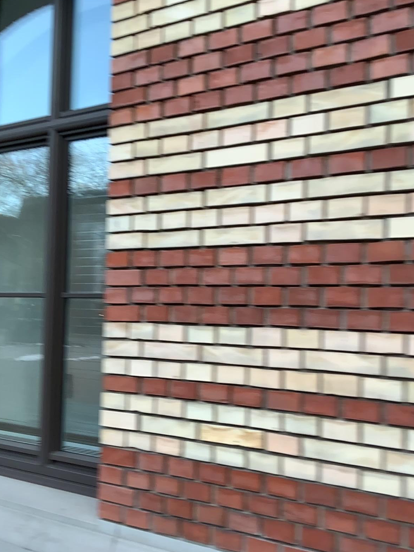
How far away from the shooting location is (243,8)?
1964 mm

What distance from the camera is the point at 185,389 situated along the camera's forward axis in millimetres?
2019

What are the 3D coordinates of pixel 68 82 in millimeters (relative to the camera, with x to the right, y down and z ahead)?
(-693, -969, 2859)

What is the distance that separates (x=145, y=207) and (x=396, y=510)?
135cm

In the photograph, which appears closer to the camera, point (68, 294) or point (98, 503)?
point (98, 503)

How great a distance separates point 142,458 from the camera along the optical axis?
2.09 metres

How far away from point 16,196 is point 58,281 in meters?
0.49

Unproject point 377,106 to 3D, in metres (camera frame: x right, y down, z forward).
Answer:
(0.53, -0.52, 1.73)

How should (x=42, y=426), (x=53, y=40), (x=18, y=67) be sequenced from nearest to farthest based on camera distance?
1. (x=42, y=426)
2. (x=53, y=40)
3. (x=18, y=67)

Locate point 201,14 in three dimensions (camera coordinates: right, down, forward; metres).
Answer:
(-0.02, -0.95, 2.06)

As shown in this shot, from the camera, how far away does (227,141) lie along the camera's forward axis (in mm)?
2000

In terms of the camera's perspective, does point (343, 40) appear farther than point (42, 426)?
No

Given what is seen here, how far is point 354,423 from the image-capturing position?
170 centimetres

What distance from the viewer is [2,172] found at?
9.43 ft

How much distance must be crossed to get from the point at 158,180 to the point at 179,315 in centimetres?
52

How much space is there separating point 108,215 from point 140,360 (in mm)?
588

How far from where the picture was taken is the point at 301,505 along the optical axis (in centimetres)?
177

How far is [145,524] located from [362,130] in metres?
1.58

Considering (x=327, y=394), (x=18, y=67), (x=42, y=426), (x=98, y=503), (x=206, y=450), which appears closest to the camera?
(x=327, y=394)

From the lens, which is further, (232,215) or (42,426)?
(42,426)

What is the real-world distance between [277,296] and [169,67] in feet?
3.22

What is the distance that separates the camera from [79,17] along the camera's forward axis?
290 centimetres

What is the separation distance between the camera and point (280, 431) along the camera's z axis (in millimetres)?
1821
